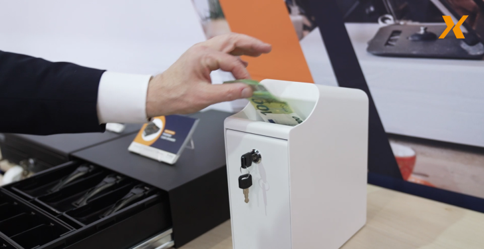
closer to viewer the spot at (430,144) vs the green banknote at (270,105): green banknote at (270,105)
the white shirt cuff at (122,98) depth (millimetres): 823
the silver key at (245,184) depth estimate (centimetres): 81.4
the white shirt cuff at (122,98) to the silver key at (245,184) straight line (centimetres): 21.8
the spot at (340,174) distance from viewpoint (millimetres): 890
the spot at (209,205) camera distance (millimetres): 1026
